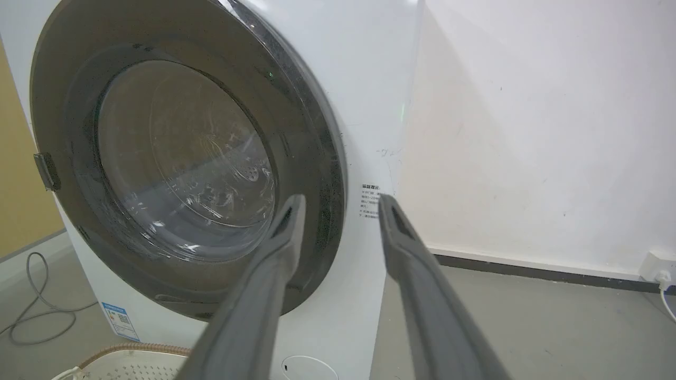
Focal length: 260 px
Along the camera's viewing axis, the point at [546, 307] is 0.759 meters out.
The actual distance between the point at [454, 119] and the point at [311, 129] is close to 0.604 meters.
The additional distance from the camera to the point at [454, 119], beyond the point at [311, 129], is 0.464 meters.
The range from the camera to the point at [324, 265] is 0.321 meters.
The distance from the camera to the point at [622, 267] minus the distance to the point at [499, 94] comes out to 0.119 meters.
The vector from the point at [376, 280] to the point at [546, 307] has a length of 0.735 meters.
